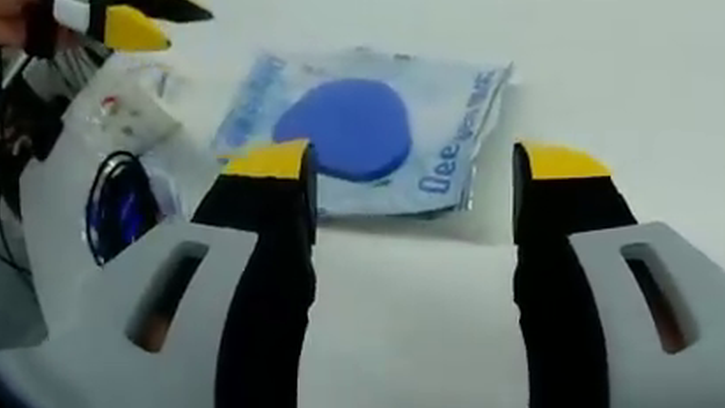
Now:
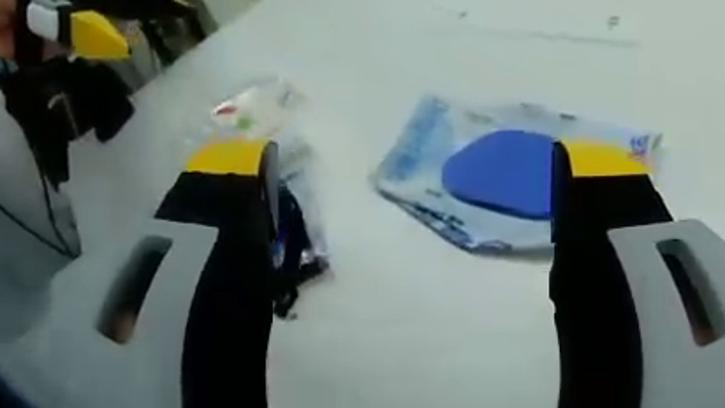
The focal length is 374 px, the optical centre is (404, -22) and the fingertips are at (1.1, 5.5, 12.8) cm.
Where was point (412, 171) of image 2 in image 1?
[249, 133]
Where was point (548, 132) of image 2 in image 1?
[381, 78]
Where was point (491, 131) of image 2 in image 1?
[324, 81]
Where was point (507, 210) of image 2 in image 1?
[334, 171]
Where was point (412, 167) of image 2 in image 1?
[249, 130]
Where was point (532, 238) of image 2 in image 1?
[356, 202]
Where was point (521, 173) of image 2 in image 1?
[357, 127]
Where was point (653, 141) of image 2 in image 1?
[501, 76]
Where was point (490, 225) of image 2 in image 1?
[322, 190]
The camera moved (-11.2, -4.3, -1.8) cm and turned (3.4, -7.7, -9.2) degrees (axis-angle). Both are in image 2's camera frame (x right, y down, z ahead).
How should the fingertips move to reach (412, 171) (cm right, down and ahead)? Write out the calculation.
Match in image 1: (249, 133)
Lens distortion: too large to triangulate
Depth by eye ~ 28.2 cm
Right of the camera ~ 0.6 cm
Down from the camera ~ 16.2 cm
From the fingertips = (right, down, depth) - fingertips = (0.6, 16.2, 28.2) - (1.1, 5.5, 12.8) = (-0.5, 10.7, 15.4) cm
Would closing now pinch that exact spot? no
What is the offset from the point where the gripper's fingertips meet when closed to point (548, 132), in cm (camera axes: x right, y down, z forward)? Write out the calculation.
Match in image 1: (381, 78)
Lens distortion: too large to triangulate
Depth by eye ~ 26.7 cm
Right of the camera ~ 11.6 cm
Down from the camera ~ 12.5 cm
From the fingertips = (right, down, depth) - fingertips = (11.6, 12.5, 26.7) - (1.1, 5.5, 12.8) = (10.5, 7.0, 13.9) cm
Would closing now pinch that exact spot? no
